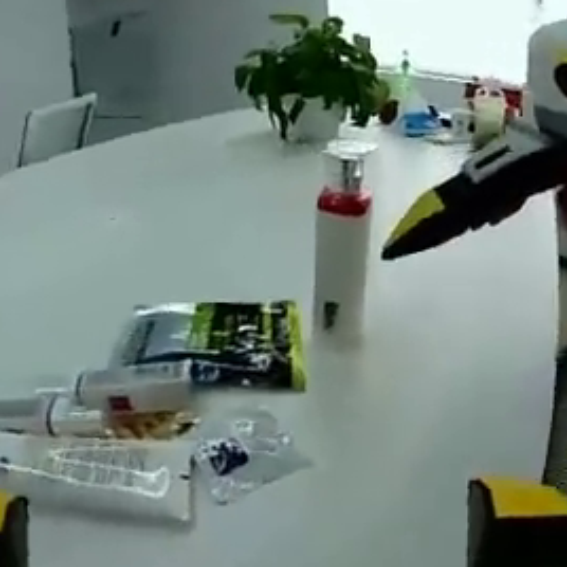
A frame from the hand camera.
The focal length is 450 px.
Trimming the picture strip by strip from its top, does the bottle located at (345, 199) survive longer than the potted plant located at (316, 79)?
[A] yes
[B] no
A
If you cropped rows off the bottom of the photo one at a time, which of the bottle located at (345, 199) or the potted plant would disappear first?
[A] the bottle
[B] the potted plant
A
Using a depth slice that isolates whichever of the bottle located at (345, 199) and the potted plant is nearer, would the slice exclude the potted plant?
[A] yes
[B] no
A
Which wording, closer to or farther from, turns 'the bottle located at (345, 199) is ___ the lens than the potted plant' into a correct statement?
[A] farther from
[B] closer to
B
